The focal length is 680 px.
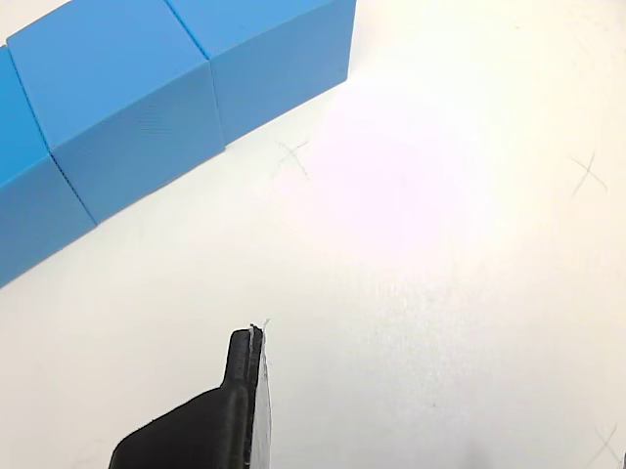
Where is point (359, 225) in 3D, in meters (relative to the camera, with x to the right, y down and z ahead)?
(0.009, -0.004, 0.212)

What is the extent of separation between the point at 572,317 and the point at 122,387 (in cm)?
14.4

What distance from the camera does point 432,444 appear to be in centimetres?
19.0

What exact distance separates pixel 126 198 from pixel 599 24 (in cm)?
20.0

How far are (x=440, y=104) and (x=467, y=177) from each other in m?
0.03

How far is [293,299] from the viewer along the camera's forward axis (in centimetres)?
20.3

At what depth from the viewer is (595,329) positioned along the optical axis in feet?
0.67

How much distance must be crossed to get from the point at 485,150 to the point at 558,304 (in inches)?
2.29

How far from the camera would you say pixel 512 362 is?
0.20 metres

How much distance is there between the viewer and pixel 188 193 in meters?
0.21

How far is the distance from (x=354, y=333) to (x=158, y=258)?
6.5 cm

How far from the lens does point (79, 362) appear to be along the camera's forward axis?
0.19 meters

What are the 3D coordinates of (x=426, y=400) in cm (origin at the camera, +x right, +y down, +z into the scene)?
(2.8, 4.9, 19.4)

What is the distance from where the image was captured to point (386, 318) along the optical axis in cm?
20.3

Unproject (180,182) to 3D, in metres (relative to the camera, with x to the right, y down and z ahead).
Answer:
(-0.049, -0.018, 0.214)

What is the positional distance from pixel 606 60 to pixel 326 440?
0.600ft

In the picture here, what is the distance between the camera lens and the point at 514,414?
0.636ft

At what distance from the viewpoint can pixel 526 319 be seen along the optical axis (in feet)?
0.67
